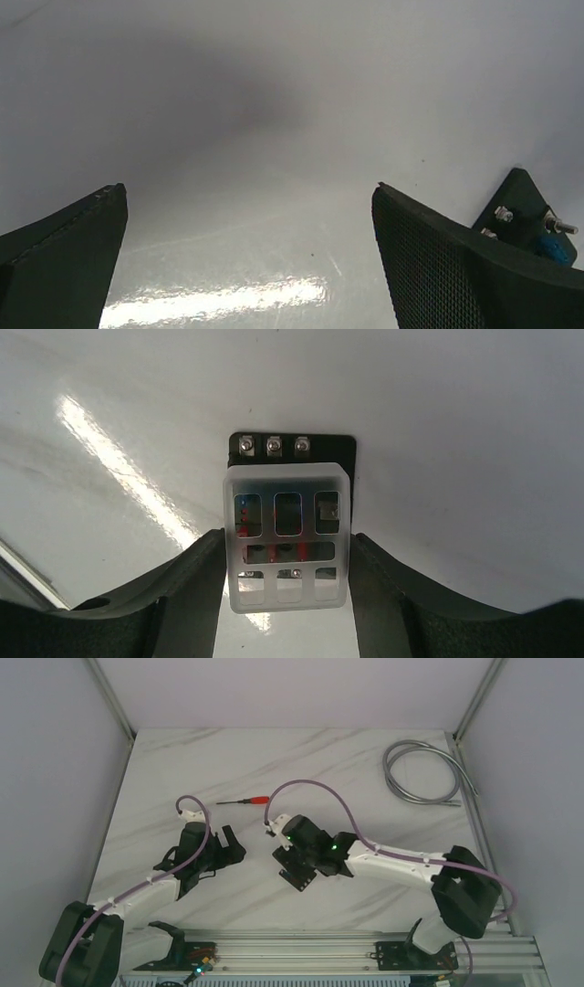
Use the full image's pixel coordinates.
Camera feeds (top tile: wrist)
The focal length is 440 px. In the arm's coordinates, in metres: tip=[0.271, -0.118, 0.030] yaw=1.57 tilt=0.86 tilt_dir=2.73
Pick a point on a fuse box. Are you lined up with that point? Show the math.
Fuse box: pixel (519, 203)
Where the gripper would land if lowered vertically: (209, 179)
Offset right in the picture ≈ 0.181 m
Offset up in the picture ≈ -0.029 m
Picture right, in the arm's axes = (cos(yaw), sin(yaw)) = (cos(1.57), sin(1.57)) = (0.001, 1.000)
Picture up, in the arm's axes = (-sin(yaw), cos(yaw)) = (-1.000, 0.001)
Move = offset right × picture right + offset up × picture up = 0.181 × (0.001, 1.000) + (-0.029) × (-1.000, 0.001) = (0.029, 0.181) m
Target = tip + move = (0.271, -0.118) + (0.029, 0.181) = (0.300, 0.063) m
Distance to move = √(0.029² + 0.181²) = 0.183 m
Lined up (within 0.02 m)? 0.183 ≥ 0.02, so no
